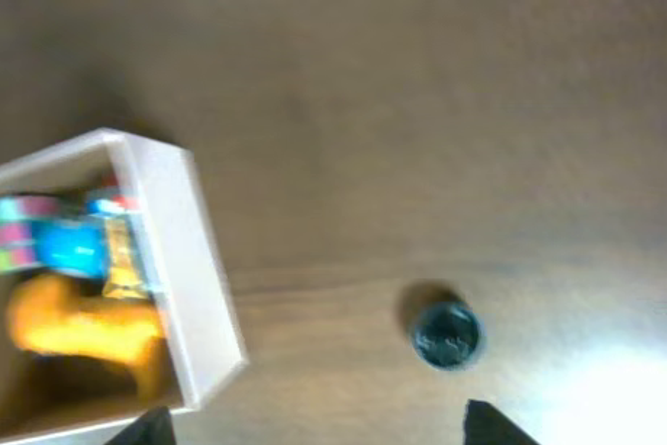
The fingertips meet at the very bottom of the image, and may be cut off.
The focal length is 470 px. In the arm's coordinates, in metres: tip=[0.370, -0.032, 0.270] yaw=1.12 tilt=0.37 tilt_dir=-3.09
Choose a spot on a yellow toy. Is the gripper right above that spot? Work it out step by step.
Yellow toy: at (64, 323)
Going straight down, the gripper lands at: (373, 266)
Offset right in the image: about -0.230 m
Offset up in the image: about -0.044 m
Image right, in the arm's axes = (cos(yaw), sin(yaw)) = (cos(1.12), sin(1.12)) = (0.436, 0.900)
Image up, in the arm's axes = (-sin(yaw), cos(yaw)) = (-0.900, 0.436)
Move = offset right * image right + offset up * image up = -0.230 * (0.436, 0.900) + (-0.044) * (-0.900, 0.436) = (-0.061, -0.226) m
Goal = tip + move = (0.370, -0.032) + (-0.061, -0.226) = (0.309, -0.258) m
Distance to move = sqrt((-0.061)^2 + (-0.226)^2) = 0.234 m
Lined up (within 0.02 m)? 0.234 >= 0.02, so no
